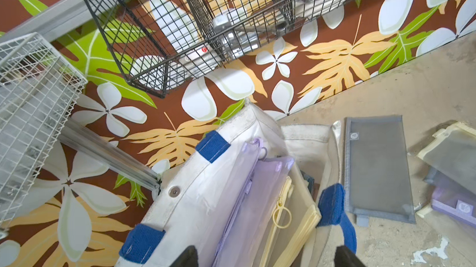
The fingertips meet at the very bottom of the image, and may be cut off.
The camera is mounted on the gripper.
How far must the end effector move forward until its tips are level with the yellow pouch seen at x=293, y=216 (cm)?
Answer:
10.2 centimeters
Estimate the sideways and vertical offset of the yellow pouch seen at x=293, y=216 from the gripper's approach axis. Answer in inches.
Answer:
1.2 inches right, then 3.0 inches down
